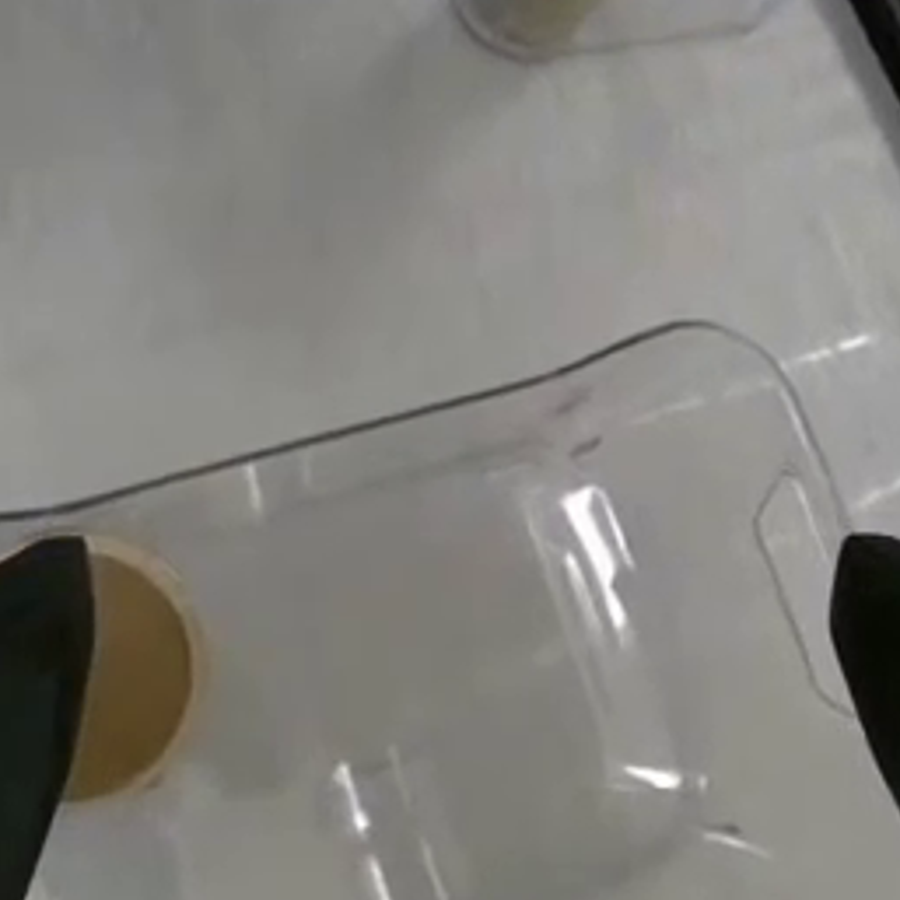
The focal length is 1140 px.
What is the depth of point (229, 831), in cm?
35.4
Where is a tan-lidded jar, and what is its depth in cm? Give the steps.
Pixel: (124, 677)
Opposite edges: (128, 790), (148, 557)
Size in pixels = sqrt((148 - 128)^2 + (790 - 557)^2) = 234 px
Actual size ≈ 5.0 cm
Depth = focal length * actual size / size in pixels = 1140 * 5.0 / 234 = 24.4 cm
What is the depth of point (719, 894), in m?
0.387
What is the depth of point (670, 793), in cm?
39.0
